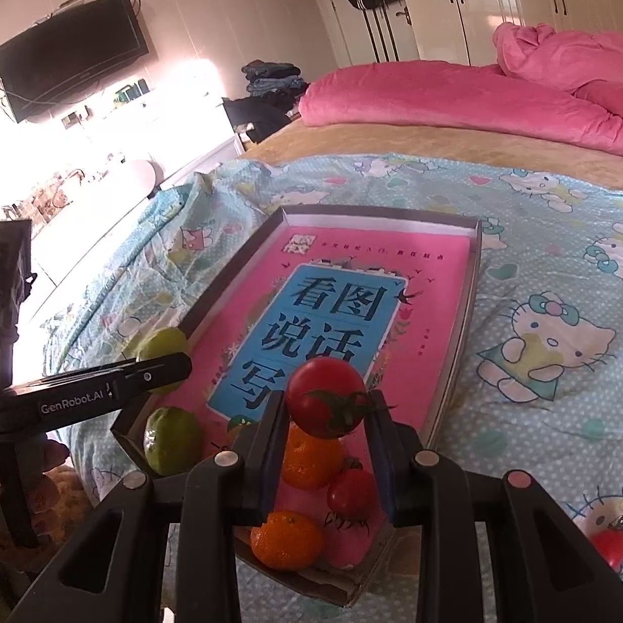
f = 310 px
Question: Which is closer to where the photo was taken from, the light blue cartoon-cat sheet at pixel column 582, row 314 or the red tomato at pixel column 327, row 400?
Answer: The red tomato.

Question: Can you estimate how wide the red tomato at pixel column 327, row 400 actually is?
Answer: 0.028 m.

